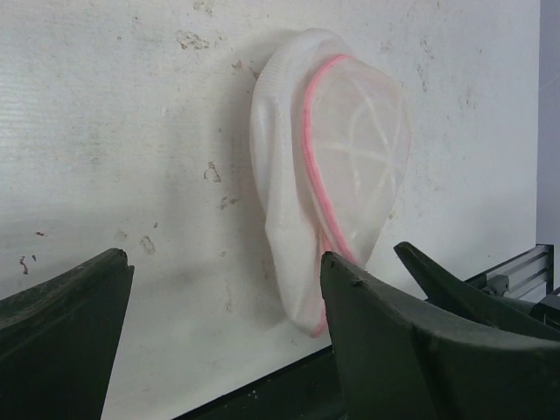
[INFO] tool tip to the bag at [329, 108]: 132 millimetres.
